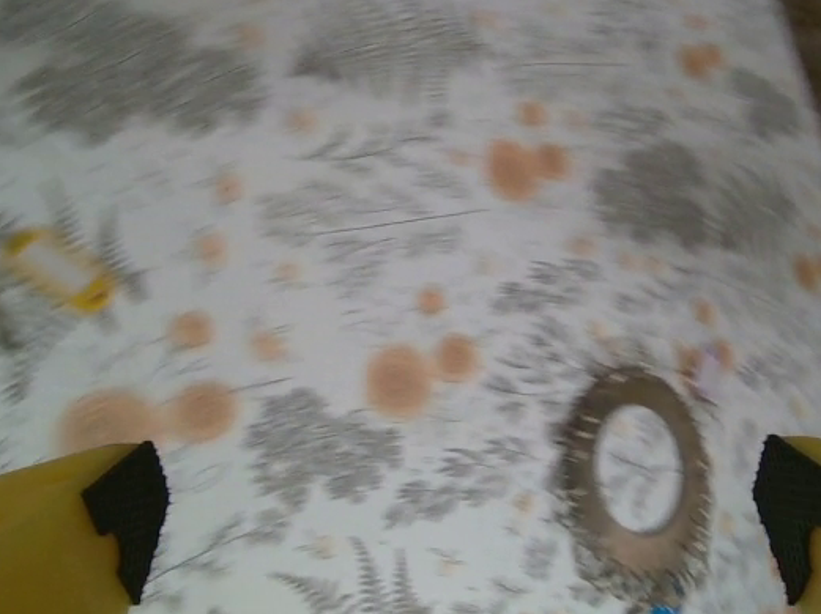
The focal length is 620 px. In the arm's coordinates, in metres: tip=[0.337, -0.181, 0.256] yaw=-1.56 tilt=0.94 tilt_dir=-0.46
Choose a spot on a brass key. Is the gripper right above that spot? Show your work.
Brass key: pixel (52, 271)
Where the gripper would land: (188, 469)
Error right in the image ≈ -0.070 m
Error up in the image ≈ 0.085 m
Image right, in the arm's axes = (cos(yaw), sin(yaw)) = (cos(-1.56), sin(-1.56)) = (0.011, -1.000)
Image up, in the arm's axes = (-sin(yaw), cos(yaw)) = (1.000, 0.011)
Move = error right × image right + error up × image up = -0.070 × (0.011, -1.000) + 0.085 × (1.000, 0.011) = (0.084, 0.071) m
Target = tip + move = (0.337, -0.181) + (0.084, 0.071) = (0.421, -0.110) m
Distance to move = √(0.084² + 0.071²) = 0.110 m
Lined up (within 0.02 m)? 0.110 ≥ 0.02, so no
